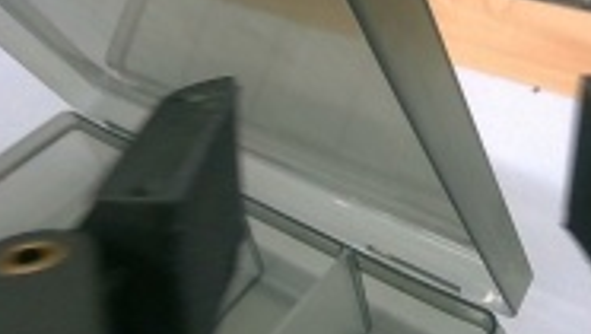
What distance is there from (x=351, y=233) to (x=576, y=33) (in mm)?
227

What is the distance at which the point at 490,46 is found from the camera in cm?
37.1

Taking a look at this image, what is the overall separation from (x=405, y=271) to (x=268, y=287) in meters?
0.073

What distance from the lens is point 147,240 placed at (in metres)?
0.075

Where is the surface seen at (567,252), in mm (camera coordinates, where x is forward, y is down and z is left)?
(236, 30, -96)

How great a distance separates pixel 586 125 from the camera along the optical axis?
0.096m

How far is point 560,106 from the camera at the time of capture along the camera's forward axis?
29.2cm

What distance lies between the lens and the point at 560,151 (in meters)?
0.272

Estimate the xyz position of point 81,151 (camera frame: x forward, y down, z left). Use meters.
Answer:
(0.287, -0.007, 0.085)

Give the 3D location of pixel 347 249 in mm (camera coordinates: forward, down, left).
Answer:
(200, 24, -16)

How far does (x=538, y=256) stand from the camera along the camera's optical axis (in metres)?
0.238

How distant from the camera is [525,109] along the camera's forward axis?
0.294m

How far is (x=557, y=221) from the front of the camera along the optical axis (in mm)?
247

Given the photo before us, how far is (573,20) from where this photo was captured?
0.371 meters
